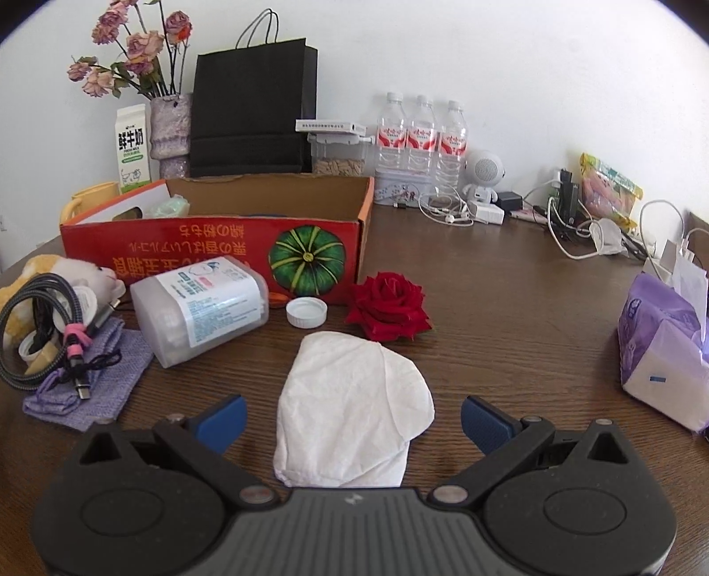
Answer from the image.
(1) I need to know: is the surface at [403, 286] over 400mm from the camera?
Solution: no
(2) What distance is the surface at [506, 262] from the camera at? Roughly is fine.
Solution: Somewhere near 392mm.
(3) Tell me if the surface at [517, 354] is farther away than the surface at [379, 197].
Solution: no
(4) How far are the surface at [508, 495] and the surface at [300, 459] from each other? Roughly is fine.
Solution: Roughly 99mm.
